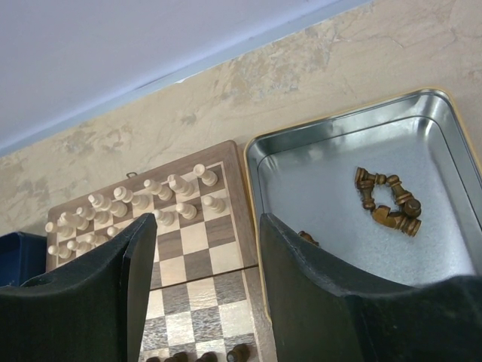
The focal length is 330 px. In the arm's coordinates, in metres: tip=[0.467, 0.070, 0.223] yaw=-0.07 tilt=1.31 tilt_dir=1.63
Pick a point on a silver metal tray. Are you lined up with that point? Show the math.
Silver metal tray: at (398, 137)
Going straight down, the gripper lands at: (299, 272)
Offset right in the image ≈ 0.111 m
Offset up in the image ≈ 0.122 m
Image right, in the arm's axes = (cos(yaw), sin(yaw)) = (cos(-0.07), sin(-0.07)) = (0.998, -0.070)
Image up, in the arm's axes = (-sin(yaw), cos(yaw)) = (0.070, 0.998)
Move = offset right × image right + offset up × image up = 0.111 × (0.998, -0.070) + 0.122 × (0.070, 0.998) = (0.119, 0.114) m
Target = tip + move = (0.467, 0.070) + (0.119, 0.114) = (0.586, 0.184) m
Length of the move = √(0.119² + 0.114²) = 0.165 m
Lined up (within 0.02 m)? 0.165 ≥ 0.02, so no
